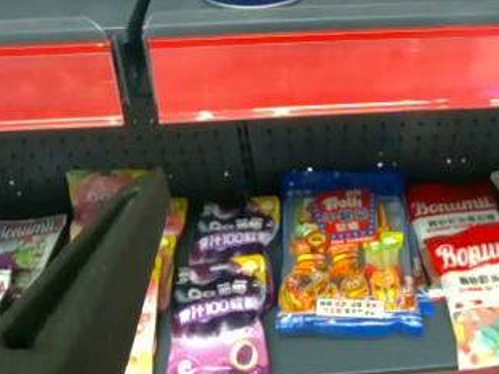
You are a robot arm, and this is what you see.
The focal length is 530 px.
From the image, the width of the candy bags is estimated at 6 inches.
